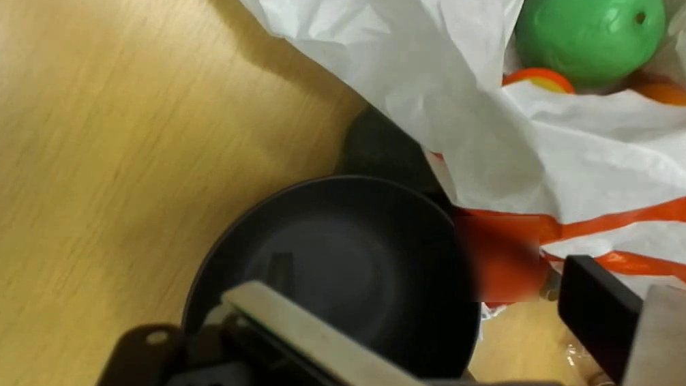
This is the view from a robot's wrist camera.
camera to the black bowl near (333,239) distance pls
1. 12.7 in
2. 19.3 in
1

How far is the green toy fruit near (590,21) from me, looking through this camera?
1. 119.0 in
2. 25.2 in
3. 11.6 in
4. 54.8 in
3

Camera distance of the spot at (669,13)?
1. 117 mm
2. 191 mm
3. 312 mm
3

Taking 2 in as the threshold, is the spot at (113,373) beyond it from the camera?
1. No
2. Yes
2

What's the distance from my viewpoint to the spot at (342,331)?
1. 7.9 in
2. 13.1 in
2

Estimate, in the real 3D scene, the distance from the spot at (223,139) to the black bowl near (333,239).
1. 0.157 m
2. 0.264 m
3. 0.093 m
3

